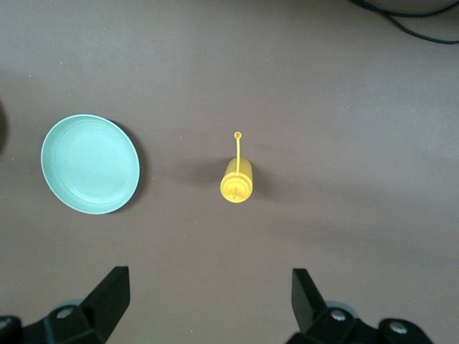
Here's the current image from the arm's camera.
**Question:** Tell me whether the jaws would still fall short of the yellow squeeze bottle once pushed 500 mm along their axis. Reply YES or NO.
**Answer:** NO

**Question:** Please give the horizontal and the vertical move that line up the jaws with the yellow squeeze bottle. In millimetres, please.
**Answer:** 21 right, 14 up

